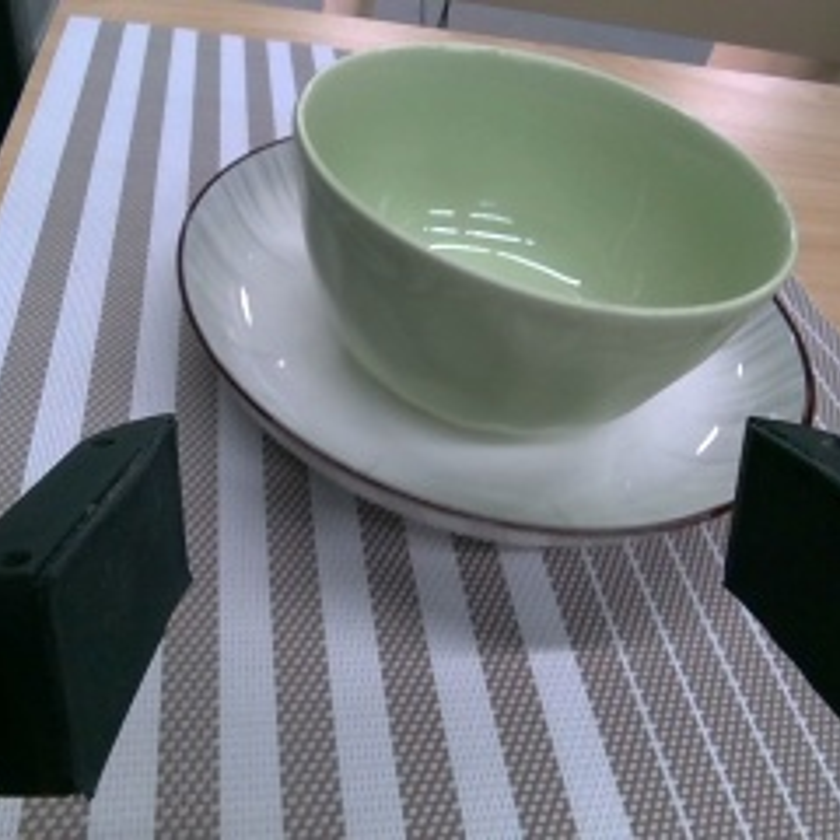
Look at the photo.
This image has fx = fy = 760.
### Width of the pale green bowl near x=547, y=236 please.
roughly 112 mm

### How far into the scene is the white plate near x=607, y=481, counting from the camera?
roughly 202 mm

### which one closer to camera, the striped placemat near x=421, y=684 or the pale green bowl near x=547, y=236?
the striped placemat

